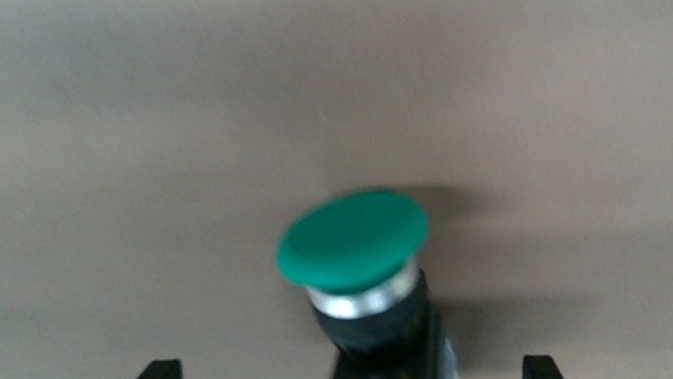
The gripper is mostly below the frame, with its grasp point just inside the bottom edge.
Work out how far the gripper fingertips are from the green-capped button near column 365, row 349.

0.022 meters

